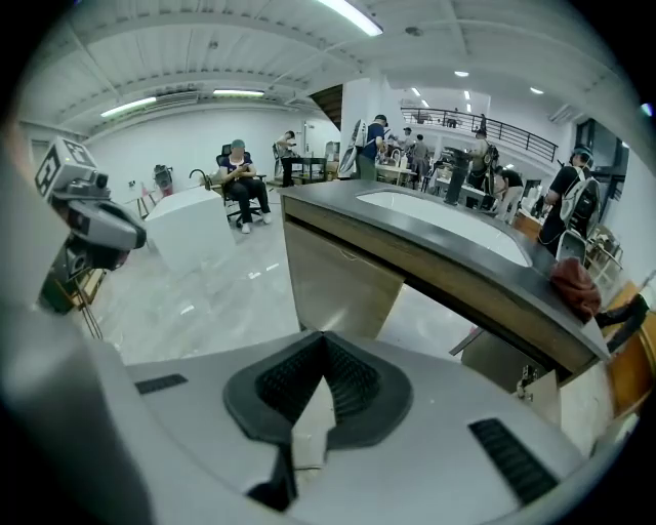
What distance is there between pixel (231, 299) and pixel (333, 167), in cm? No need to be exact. about 360 cm
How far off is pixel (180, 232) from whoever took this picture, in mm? about 1127 mm
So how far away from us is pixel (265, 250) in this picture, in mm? about 1566 mm
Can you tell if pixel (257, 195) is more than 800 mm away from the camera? yep
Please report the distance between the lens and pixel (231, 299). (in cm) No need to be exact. about 102 cm
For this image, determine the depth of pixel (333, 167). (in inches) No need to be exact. about 136 in
